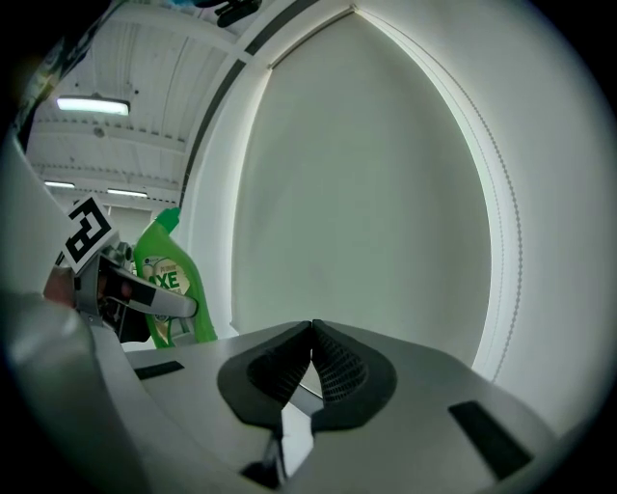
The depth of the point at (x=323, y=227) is three hundred twelve millimetres.
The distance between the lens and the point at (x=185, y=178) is two thousand six hundred ninety-two millimetres.
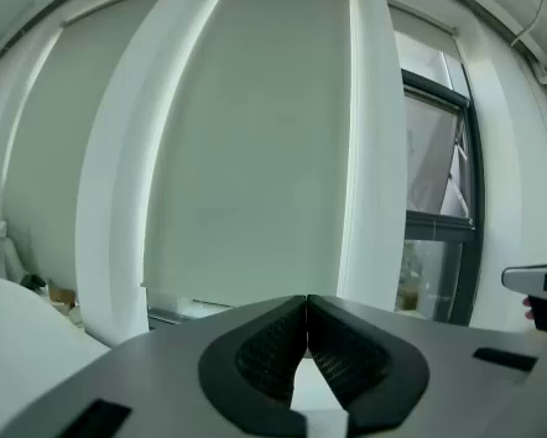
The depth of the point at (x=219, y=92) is seven hundred eight millimetres.
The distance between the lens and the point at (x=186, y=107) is seven hundred twenty-six millimetres.
